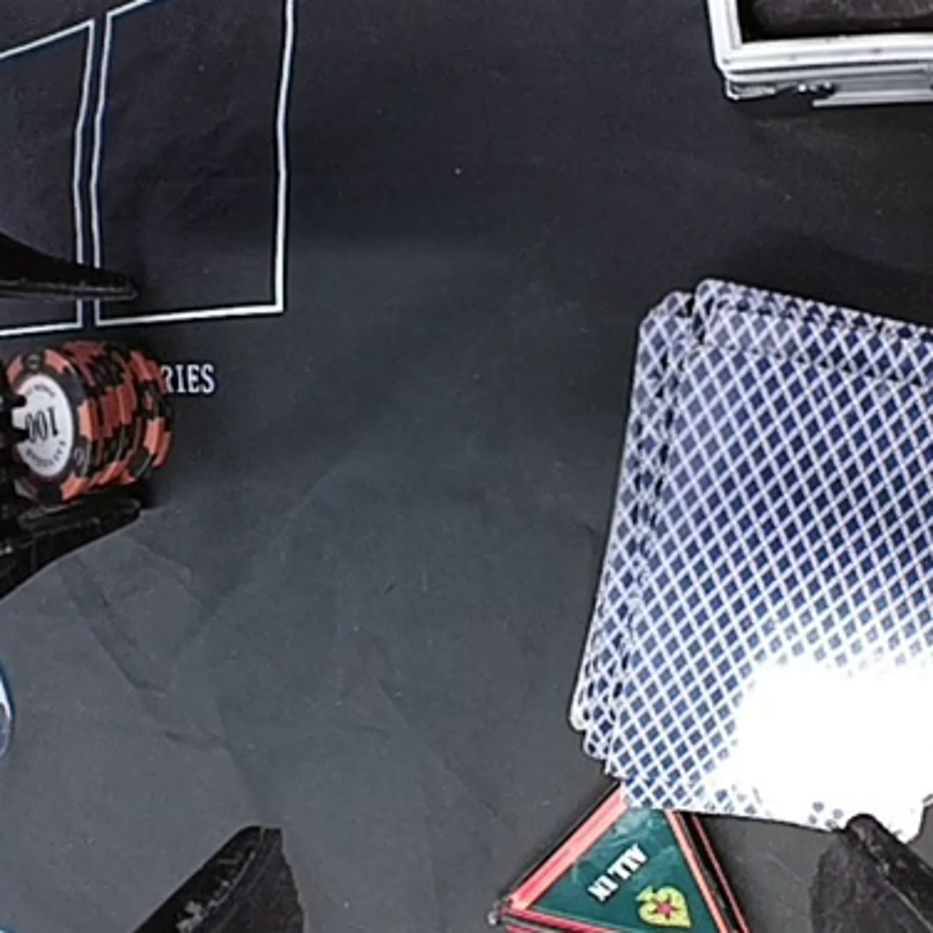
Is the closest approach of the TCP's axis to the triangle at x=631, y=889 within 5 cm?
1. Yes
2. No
2
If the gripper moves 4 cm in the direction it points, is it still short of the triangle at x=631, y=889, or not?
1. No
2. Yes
2
